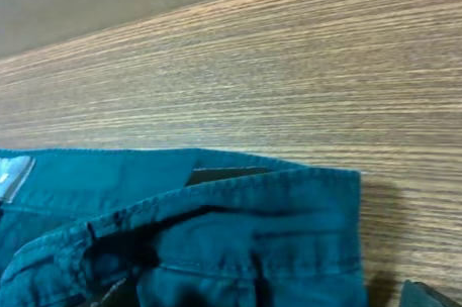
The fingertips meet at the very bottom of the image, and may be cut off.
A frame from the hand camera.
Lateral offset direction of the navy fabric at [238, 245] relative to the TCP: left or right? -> left
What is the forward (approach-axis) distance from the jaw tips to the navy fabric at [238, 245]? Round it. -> Roughly 2 centimeters ahead of the tips.
